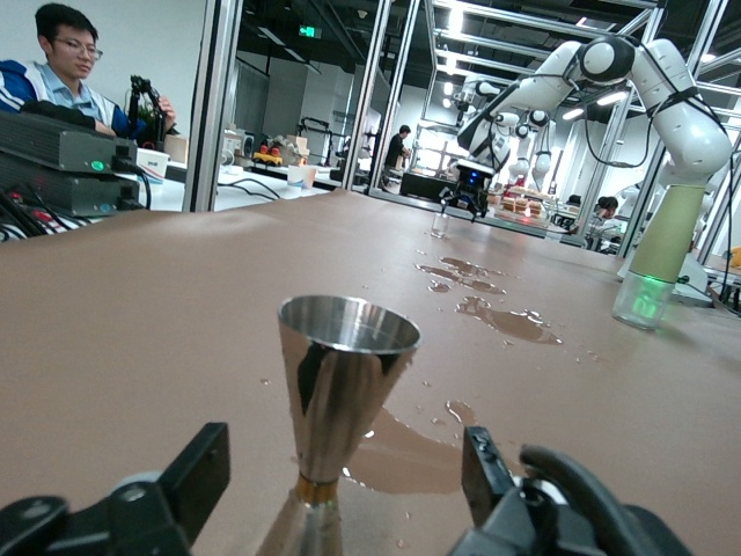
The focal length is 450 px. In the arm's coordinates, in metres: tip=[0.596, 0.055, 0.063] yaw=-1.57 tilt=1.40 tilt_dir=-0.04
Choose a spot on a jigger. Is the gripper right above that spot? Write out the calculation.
Jigger: at (336, 370)
Going straight down, the gripper lands at: (345, 452)
Gap right in the picture ≈ -0.010 m
Gap up in the picture ≈ -0.026 m (measured parallel to the ground, though from here the point appears above the landing spot)
Picture right, in the arm's axes = (cos(yaw), sin(yaw)) = (cos(-1.57), sin(-1.57)) = (0.001, -1.000)
Picture up, in the arm's axes = (-sin(yaw), cos(yaw)) = (1.000, 0.001)
Move = gap right × picture right + gap up × picture up = -0.010 × (0.001, -1.000) + (-0.026) × (1.000, 0.001) = (-0.026, 0.010) m
New position = tip + move = (0.596, 0.055) + (-0.026, 0.010) = (0.570, 0.065) m
Distance to move = √((-0.026)² + 0.010²) = 0.028 m
Lined up (within 0.02 m)? 0.028 ≥ 0.02, so no
